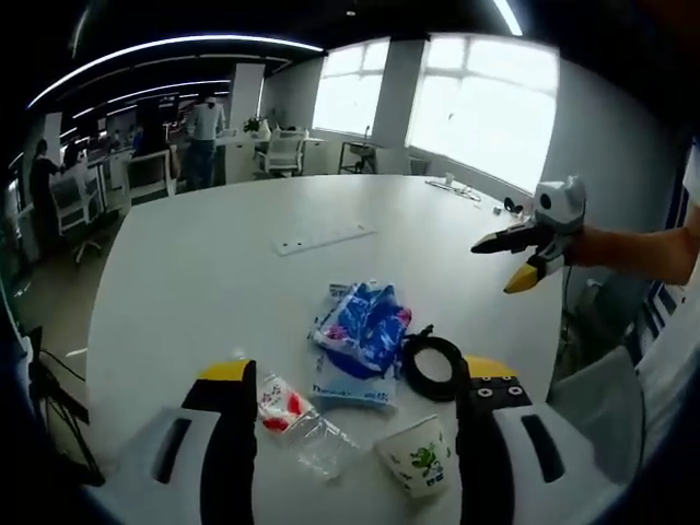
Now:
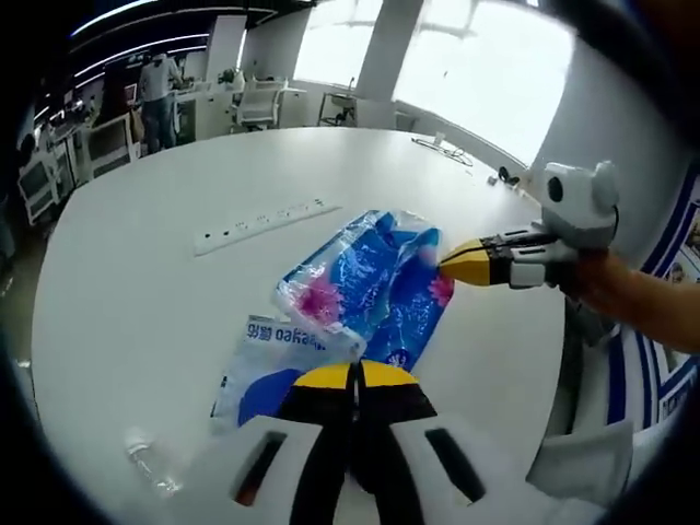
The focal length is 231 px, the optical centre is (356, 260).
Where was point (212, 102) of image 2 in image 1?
[241, 148]
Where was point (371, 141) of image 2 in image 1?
[390, 185]
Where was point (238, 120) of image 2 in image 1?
[266, 167]
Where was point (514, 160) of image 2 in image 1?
[519, 190]
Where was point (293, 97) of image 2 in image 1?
[315, 147]
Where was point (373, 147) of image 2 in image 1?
[393, 189]
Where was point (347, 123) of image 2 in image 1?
[365, 170]
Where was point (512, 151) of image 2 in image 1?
[516, 182]
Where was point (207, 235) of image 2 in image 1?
[285, 244]
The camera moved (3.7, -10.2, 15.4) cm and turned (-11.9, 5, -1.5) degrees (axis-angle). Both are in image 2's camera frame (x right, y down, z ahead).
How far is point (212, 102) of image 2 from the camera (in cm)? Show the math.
Match in image 1: (241, 148)
Lens distortion: too large to triangulate
Estimated depth ≈ 185.0 cm
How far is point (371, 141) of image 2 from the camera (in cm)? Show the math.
Match in image 1: (390, 185)
Lens distortion: too large to triangulate
Estimated depth ≈ 93.5 cm
